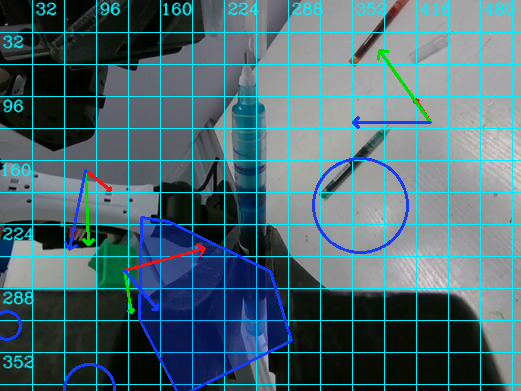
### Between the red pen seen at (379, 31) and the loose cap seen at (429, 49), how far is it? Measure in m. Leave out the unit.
0.087

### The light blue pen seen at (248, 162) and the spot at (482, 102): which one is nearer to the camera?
light blue pen seen at (248, 162)

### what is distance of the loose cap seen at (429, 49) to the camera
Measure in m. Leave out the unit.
0.373

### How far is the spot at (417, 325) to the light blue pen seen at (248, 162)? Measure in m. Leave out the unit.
0.069

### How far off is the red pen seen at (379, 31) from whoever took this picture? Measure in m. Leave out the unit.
0.432

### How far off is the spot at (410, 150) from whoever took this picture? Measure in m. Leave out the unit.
0.359

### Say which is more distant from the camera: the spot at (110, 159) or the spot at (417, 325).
spot at (110, 159)

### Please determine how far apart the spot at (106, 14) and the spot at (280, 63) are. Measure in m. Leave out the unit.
0.552

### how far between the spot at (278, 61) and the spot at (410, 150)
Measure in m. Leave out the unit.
0.341

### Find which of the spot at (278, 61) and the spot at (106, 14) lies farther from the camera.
spot at (278, 61)

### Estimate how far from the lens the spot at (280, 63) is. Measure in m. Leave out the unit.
0.594

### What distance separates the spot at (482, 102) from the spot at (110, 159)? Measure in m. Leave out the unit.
0.703

